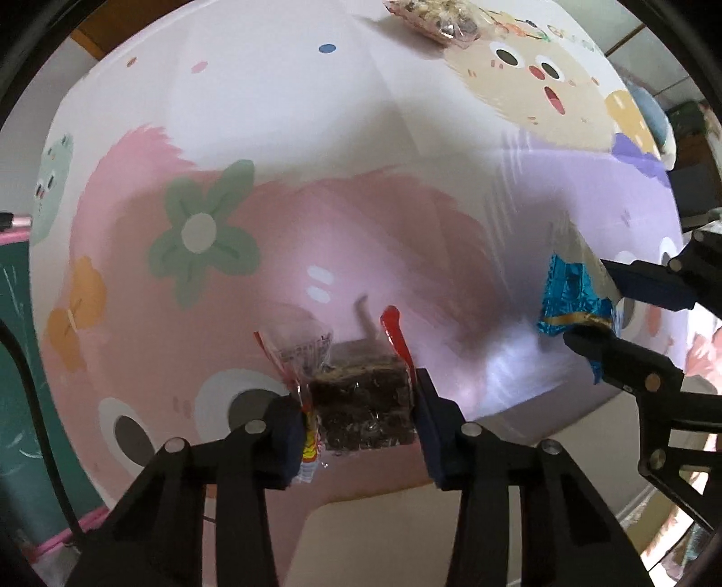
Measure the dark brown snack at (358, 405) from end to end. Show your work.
Actual size ≈ 3.9 cm
Opposite edges: (315, 412), (412, 398)
Apparent size = √((412 − 315)² + (412 − 398)²) = 98 px
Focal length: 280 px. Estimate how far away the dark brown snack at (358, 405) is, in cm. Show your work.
Distance from the camera = focal length × actual size ÷ apparent size = 280 × 3.9 ÷ 98 = 11.1 cm
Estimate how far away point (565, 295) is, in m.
0.08
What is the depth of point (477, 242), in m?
0.12
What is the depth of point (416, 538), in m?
0.09
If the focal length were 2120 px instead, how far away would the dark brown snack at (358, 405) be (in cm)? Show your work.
Distance from the camera = focal length × actual size ÷ apparent size = 2120 × 3.9 ÷ 98 = 84.4 cm
